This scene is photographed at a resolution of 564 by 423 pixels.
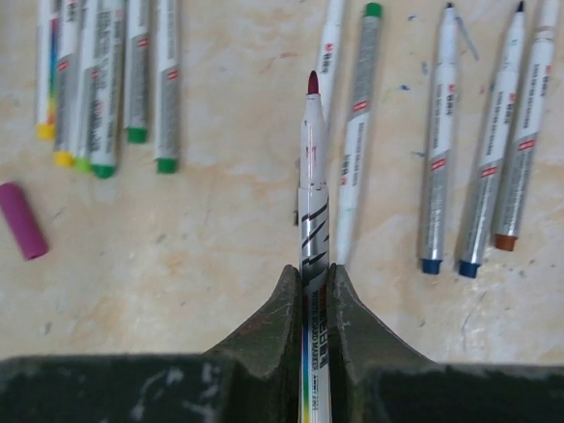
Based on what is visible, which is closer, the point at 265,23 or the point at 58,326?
the point at 265,23

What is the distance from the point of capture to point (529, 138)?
18.3cm

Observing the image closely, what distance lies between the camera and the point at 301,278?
12.8 cm

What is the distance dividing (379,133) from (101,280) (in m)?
0.168

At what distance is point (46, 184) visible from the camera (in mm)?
246

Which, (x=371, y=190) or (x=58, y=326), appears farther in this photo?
(x=58, y=326)

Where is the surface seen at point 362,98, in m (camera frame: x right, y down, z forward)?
(0.039, -0.055, 0.200)

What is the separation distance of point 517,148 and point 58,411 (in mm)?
203

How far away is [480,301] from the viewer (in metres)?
0.196

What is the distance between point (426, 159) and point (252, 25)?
114mm

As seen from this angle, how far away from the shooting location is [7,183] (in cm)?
24.2

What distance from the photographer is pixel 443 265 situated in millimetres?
200

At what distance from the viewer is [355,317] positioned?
0.308 feet

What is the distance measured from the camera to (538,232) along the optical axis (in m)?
0.190

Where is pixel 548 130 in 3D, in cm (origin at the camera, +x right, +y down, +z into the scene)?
(13.0, -4.0, 19.0)

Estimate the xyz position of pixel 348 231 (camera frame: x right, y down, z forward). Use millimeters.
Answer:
(33, 10, 203)

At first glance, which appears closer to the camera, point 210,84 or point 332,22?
point 332,22

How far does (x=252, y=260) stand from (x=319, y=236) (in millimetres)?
98

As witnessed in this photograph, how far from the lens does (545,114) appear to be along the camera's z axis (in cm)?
19.0

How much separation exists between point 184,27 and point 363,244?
14.8cm

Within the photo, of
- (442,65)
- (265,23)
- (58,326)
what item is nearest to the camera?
(442,65)

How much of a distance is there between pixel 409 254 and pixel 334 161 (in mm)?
60

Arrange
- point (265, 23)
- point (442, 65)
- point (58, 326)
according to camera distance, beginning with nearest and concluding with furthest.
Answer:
point (442, 65) < point (265, 23) < point (58, 326)
